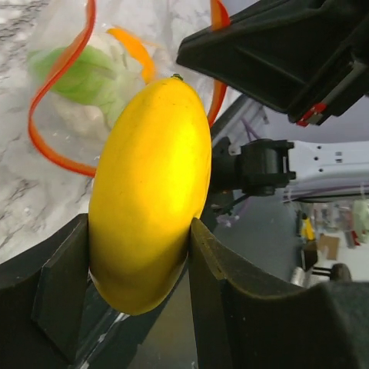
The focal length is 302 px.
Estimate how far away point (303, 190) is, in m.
0.799
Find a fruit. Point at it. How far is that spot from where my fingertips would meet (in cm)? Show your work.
Where the fingertips would meet: at (137, 226), depth: about 14.9 cm
Fruit: at (148, 177), depth: about 12.2 cm
Forward = object depth - fingertip depth = 12.2 - 14.9 = -2.7 cm
Right of the fingertips: about 0.6 cm
Down from the fingertips: about -2.3 cm
Distance = sqrt(forward^2 + right^2 + down^2) = sqrt((-2.7)^2 + 0.6^2 + (-2.3)^2) = 3.6 cm
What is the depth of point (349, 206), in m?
0.891
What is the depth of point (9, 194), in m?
0.304
